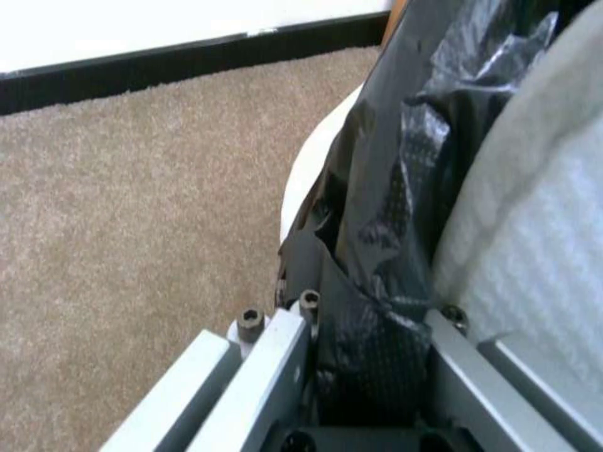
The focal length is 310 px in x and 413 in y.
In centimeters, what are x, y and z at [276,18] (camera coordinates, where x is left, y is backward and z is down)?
(4.0, -53.0, -27.0)

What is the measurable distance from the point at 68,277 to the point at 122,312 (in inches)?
3.17

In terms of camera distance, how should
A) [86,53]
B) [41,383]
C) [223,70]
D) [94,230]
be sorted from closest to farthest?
[41,383], [94,230], [86,53], [223,70]

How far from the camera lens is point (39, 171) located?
1.423 ft

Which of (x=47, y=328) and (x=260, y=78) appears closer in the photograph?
(x=47, y=328)

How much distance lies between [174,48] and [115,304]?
1.026 feet

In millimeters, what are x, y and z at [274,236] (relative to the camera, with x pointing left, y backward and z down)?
(37, -447, 11)

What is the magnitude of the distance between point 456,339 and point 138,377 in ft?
1.232

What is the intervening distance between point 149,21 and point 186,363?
497 mm

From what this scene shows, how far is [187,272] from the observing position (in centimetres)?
41.0

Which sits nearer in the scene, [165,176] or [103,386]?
[103,386]

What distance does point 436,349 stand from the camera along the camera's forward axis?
8.2 centimetres

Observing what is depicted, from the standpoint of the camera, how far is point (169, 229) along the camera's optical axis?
0.429m

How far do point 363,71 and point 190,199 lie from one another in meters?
0.383

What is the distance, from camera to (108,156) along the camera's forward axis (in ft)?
1.504

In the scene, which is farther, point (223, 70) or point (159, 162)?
point (223, 70)

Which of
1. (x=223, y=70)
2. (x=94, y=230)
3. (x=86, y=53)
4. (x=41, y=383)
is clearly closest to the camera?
(x=41, y=383)

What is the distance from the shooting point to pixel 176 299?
0.396m

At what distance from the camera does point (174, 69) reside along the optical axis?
512 mm

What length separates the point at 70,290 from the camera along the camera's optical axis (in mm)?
382

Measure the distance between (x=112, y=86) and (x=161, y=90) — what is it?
72 mm

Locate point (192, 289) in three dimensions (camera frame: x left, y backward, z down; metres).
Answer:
(0.142, -0.404, 0.063)

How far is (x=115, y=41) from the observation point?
458mm
